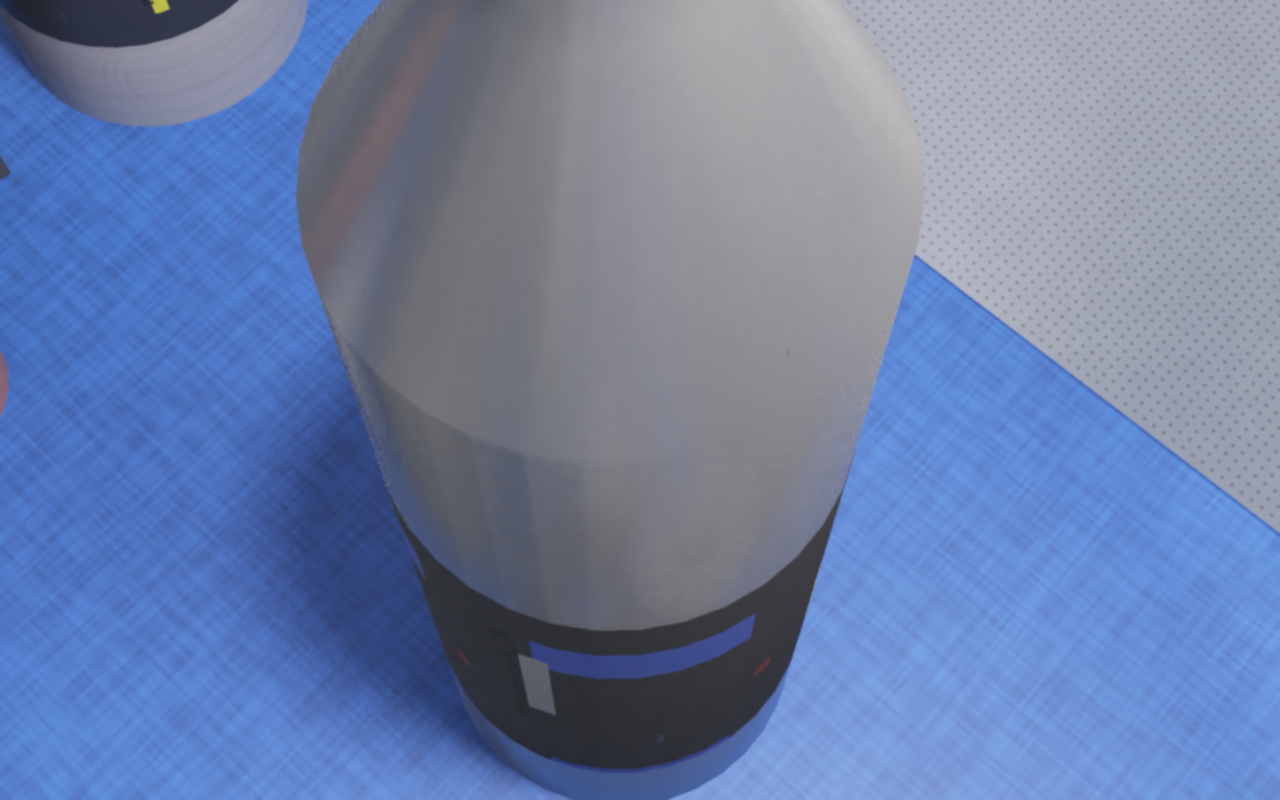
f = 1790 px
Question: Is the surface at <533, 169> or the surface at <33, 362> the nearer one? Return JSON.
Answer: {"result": "surface at <533, 169>"}

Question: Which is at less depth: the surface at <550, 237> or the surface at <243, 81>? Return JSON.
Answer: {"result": "surface at <550, 237>"}

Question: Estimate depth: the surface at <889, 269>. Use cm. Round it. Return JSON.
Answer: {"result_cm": 24}

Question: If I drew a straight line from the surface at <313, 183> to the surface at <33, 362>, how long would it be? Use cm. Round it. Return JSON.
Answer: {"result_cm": 28}

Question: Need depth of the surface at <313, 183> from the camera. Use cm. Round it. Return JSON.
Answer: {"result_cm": 24}

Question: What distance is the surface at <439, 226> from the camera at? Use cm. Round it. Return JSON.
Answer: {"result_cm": 22}

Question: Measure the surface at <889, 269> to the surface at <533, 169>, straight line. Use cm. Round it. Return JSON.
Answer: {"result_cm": 6}

